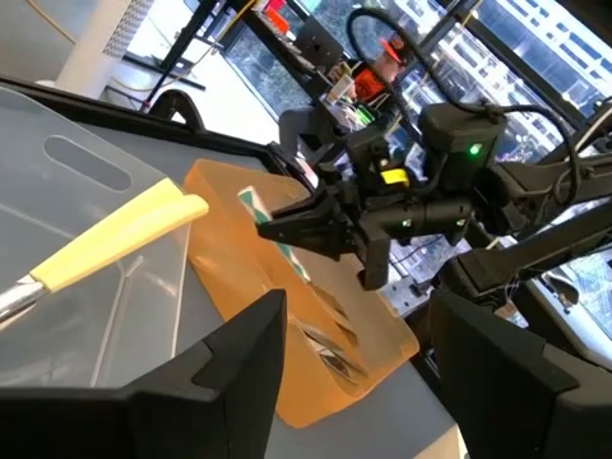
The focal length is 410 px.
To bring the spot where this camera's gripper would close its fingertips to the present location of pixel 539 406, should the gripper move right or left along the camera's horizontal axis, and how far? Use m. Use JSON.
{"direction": "right", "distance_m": 0.022}

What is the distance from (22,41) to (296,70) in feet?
4.204

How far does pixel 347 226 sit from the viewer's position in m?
0.371

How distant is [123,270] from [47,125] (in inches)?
4.70

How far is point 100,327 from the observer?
0.911 feet

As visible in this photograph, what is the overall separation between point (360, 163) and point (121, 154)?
0.623 ft

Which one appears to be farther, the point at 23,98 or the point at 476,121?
the point at 476,121

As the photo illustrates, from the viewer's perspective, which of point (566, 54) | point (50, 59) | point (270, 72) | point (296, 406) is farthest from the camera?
point (270, 72)

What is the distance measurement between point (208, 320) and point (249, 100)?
356.4 centimetres

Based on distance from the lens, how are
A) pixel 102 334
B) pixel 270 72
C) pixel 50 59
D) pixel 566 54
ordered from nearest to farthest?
pixel 102 334
pixel 50 59
pixel 566 54
pixel 270 72

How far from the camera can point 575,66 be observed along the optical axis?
287.7 centimetres

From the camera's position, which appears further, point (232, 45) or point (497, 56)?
point (232, 45)

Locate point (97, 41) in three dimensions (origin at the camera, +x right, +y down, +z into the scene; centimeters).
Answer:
(-83.6, -75.6, 167.8)

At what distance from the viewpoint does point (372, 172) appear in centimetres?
36.3

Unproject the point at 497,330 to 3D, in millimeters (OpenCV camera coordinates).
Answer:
(37, 20, 79)

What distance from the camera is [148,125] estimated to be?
18.64 inches

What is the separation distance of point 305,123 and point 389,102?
55.1cm

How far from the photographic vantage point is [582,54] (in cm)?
285.2

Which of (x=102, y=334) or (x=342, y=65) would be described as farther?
(x=342, y=65)

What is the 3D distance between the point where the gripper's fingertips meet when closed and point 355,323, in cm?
39.3

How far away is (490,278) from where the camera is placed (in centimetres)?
49.9

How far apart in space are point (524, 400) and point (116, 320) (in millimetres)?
283

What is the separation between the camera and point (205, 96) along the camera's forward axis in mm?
3077

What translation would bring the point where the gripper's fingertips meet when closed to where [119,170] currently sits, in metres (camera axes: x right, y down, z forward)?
(-0.141, -0.061, 0.176)

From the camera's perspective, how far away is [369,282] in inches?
13.23

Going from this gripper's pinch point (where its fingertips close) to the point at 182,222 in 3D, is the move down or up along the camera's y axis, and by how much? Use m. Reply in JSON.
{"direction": "up", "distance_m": 0.025}

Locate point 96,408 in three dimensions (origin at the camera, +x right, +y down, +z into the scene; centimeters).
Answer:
(-1.8, 1.5, 3.6)
